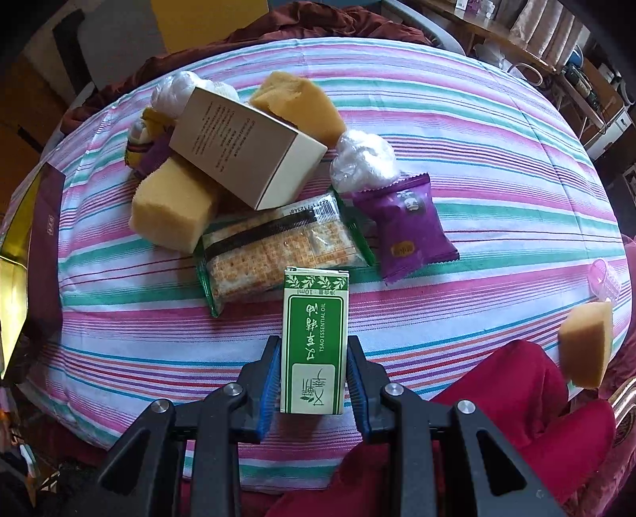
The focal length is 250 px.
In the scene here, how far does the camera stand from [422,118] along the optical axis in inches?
9.26

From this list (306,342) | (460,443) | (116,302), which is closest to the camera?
(460,443)

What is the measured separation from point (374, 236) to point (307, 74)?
24.3 centimetres

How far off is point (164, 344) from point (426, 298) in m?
0.197

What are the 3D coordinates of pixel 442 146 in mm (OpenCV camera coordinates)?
(134, -124, 220)

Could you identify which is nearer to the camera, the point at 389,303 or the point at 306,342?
the point at 306,342

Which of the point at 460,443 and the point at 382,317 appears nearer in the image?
the point at 460,443

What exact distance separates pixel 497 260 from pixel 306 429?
8.37 inches

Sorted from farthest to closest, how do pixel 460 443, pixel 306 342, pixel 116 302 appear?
pixel 116 302, pixel 306 342, pixel 460 443

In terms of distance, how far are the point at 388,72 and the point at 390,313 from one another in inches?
13.26

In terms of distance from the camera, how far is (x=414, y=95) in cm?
25.2

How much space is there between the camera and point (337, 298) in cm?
11.0

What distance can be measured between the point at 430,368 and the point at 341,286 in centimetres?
10.3

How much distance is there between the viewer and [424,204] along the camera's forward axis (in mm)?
145

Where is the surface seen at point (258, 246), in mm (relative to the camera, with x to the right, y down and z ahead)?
(-35, -7, 142)

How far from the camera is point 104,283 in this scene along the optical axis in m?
0.155

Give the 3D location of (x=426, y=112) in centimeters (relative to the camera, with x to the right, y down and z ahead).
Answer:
(13.4, -18.3, 24.1)

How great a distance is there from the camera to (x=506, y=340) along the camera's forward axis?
0.513 ft

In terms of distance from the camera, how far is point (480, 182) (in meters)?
0.208

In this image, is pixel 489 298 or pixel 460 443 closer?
pixel 460 443

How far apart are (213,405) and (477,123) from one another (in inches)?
15.59

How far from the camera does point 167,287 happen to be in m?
0.159

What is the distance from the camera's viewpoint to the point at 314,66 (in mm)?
259
